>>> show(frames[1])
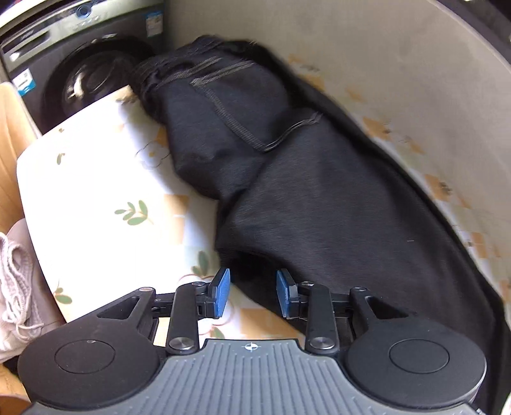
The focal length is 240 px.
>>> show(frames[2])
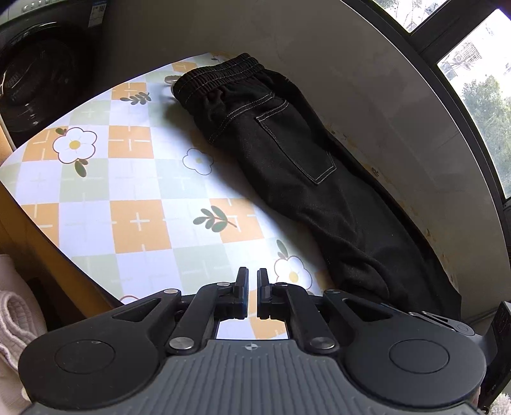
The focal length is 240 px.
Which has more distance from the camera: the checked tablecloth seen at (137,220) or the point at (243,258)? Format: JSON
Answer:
{"answer": "point at (243,258)"}
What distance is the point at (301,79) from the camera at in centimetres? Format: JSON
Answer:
{"answer_cm": 53.4}
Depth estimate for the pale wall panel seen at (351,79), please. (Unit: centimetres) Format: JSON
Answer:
{"answer_cm": 48.8}
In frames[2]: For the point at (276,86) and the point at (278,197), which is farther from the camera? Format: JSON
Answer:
{"answer": "point at (276,86)"}
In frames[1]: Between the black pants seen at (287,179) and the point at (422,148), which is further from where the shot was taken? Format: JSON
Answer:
{"answer": "point at (422,148)"}
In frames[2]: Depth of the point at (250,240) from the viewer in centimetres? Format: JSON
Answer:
{"answer_cm": 28.1}
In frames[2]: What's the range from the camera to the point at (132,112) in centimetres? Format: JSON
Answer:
{"answer_cm": 27.6}
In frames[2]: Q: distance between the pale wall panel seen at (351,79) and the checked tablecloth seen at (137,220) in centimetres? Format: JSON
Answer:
{"answer_cm": 56.2}
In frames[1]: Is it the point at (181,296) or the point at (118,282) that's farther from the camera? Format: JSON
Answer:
{"answer": "point at (118,282)"}
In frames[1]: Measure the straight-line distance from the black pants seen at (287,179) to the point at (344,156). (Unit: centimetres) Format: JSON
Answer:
{"answer_cm": 10.6}
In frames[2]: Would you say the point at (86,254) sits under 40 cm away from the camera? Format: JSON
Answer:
{"answer": true}
